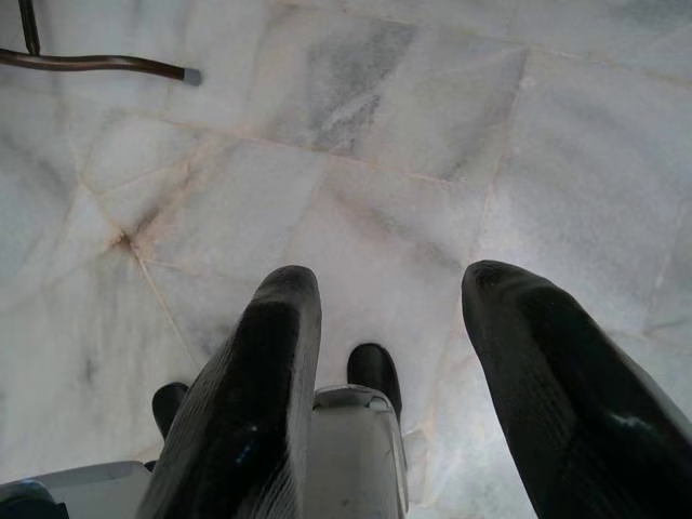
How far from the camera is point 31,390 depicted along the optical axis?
722mm

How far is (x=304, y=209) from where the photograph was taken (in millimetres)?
702

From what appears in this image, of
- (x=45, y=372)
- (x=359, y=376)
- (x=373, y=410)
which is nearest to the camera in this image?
(x=373, y=410)

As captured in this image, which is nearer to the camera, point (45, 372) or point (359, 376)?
point (359, 376)

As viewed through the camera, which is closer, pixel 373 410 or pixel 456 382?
pixel 373 410

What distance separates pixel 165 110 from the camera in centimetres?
77.0

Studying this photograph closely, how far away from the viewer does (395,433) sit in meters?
0.254

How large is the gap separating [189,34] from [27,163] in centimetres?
38.0

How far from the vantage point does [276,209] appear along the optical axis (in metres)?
0.708

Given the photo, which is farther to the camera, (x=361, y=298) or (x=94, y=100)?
(x=94, y=100)

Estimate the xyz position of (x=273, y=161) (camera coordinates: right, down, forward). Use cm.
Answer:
(-12.2, -15.7, 72.2)

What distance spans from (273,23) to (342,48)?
5.42 inches

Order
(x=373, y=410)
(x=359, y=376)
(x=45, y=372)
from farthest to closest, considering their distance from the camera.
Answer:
1. (x=45, y=372)
2. (x=359, y=376)
3. (x=373, y=410)

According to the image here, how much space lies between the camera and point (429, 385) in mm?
634

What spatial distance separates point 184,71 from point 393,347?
1.869ft

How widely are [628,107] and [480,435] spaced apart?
0.537 metres

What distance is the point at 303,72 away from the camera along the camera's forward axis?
0.742m

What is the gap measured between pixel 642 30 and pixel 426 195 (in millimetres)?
422

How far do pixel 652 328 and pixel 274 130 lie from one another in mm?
643

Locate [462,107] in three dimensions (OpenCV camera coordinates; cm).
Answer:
(18.3, -23.7, 69.5)

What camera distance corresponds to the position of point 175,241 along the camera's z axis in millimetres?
724

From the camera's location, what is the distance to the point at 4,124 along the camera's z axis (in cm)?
82.7

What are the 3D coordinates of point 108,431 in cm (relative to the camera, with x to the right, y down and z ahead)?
(-37.7, 27.6, 69.2)
